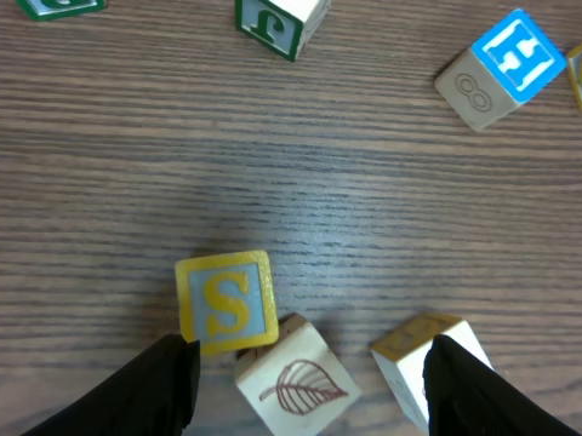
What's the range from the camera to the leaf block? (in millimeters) 124 mm
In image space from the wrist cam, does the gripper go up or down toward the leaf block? down
